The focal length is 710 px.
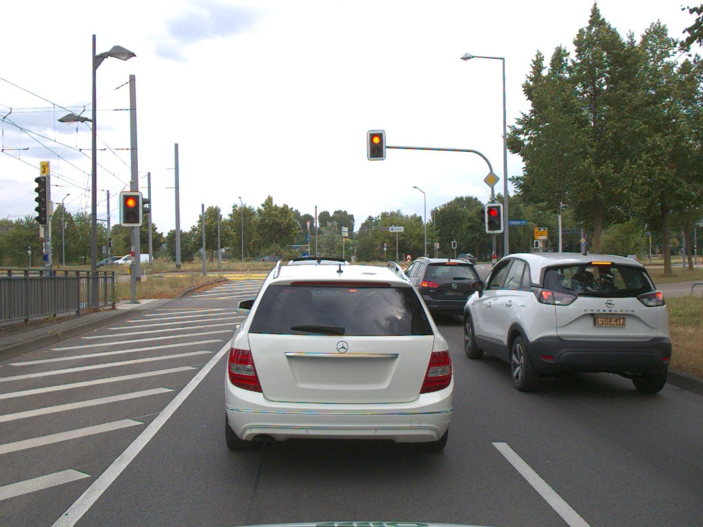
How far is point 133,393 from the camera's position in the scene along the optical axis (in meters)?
7.69

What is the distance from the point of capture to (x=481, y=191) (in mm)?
24835

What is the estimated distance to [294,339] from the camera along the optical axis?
484 centimetres

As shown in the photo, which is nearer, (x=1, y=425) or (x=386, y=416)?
(x=386, y=416)

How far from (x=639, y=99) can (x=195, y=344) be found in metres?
26.9

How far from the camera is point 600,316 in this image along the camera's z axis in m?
7.93

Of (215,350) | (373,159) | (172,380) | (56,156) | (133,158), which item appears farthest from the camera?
(133,158)

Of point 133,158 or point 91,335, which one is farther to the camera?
point 133,158

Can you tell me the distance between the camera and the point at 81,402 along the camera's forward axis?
726 centimetres

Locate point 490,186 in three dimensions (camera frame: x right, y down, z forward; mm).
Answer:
(4827, -2564, 24853)

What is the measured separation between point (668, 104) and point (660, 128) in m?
6.96

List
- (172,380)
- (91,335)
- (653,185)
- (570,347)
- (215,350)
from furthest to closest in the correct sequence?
(653,185) > (91,335) > (215,350) > (172,380) > (570,347)

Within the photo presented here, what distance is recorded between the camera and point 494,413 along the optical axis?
715 centimetres

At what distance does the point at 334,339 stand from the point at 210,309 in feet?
49.1

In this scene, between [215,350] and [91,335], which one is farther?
[91,335]

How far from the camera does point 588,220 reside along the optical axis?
41.3m

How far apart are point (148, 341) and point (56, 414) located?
226 inches

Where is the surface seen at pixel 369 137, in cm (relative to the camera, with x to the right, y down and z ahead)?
(61, -419, 2470)

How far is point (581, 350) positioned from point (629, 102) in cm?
2749

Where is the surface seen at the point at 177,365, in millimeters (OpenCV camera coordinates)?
(-2427, 1358, 9861)

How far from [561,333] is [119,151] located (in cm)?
2584

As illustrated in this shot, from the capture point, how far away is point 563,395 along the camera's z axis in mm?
8075

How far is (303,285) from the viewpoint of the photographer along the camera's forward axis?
5051 millimetres
